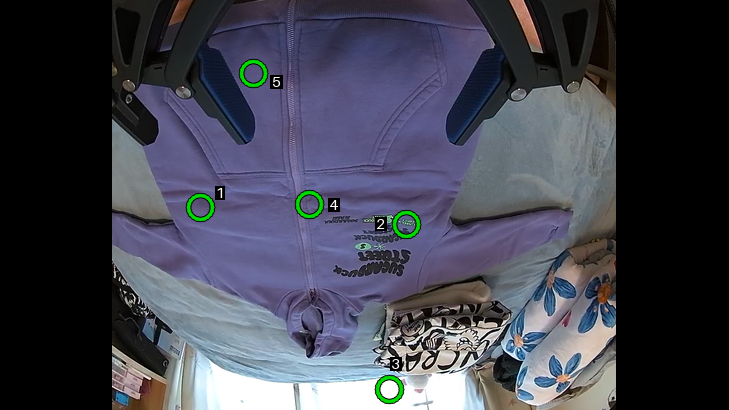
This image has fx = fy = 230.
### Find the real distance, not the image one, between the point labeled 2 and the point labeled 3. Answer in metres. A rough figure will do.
1.29

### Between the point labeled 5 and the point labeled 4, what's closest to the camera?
point labeled 5

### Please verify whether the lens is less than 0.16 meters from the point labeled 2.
No.

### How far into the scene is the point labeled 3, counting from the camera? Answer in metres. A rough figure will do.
1.05

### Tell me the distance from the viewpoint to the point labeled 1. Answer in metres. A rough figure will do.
0.31

